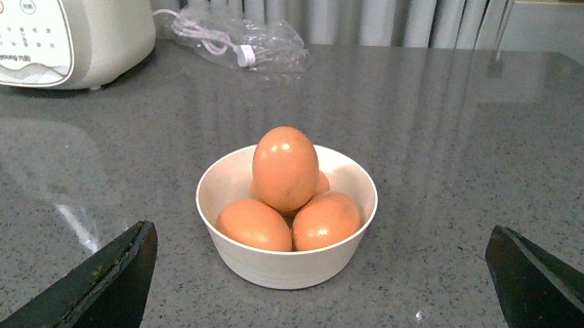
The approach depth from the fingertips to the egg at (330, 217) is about 4.7 inches.
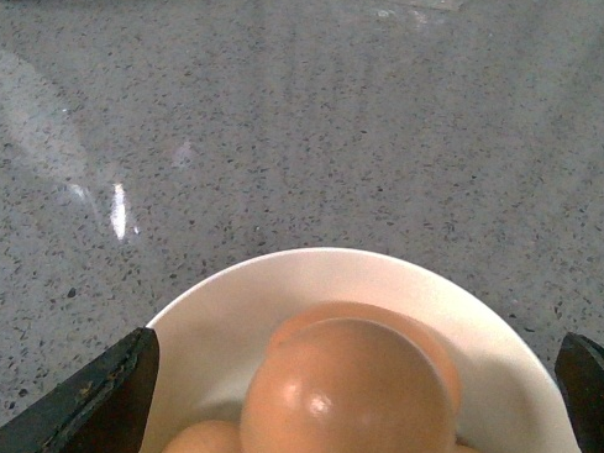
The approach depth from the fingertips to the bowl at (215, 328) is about 1.2 inches.
